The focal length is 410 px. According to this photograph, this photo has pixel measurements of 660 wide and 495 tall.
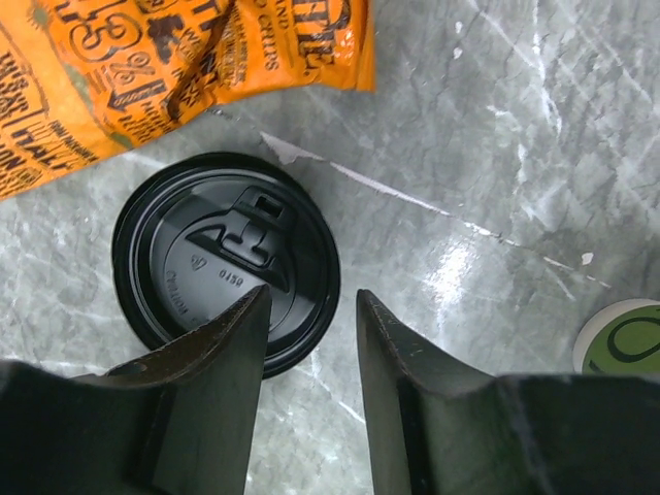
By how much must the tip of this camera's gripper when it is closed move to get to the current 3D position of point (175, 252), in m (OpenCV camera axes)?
(-0.061, -0.017, 0.026)

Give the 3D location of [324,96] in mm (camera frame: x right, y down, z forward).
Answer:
(-2, -72, 190)

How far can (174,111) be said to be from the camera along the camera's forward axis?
164mm

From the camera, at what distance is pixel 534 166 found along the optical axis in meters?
0.195

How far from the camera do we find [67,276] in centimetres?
21.6

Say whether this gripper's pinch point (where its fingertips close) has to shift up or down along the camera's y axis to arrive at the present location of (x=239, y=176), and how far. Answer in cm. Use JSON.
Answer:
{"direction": "up", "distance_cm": 4.8}

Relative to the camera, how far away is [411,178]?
0.198m

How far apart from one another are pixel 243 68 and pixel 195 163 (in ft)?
0.146

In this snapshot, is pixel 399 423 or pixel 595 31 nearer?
pixel 399 423

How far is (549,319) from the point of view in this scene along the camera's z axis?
0.702 feet

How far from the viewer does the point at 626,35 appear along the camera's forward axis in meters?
0.179

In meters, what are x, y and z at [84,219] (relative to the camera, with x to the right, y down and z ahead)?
(-0.127, -0.016, 0.208)

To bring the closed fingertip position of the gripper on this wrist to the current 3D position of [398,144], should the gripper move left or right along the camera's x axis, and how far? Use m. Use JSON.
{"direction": "right", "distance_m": 0.040}

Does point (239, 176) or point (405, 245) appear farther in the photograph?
point (405, 245)

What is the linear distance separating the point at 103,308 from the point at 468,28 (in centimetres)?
23.3

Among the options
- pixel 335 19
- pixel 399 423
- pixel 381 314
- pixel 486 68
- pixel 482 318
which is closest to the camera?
pixel 399 423

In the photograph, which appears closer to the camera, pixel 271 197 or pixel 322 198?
pixel 271 197

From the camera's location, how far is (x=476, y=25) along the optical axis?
18.0 cm

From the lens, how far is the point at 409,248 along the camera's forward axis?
20.7cm

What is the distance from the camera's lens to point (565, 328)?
21.5cm

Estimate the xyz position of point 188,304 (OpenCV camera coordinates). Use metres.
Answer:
(-0.063, 0.025, 0.181)

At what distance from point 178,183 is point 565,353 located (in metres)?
0.215

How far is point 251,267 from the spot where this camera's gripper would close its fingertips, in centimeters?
4.1

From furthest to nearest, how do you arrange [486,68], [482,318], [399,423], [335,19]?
[482,318] > [486,68] > [335,19] > [399,423]

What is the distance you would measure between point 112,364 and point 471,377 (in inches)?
8.72

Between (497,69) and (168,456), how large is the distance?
0.197m

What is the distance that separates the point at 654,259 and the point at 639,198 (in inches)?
1.33
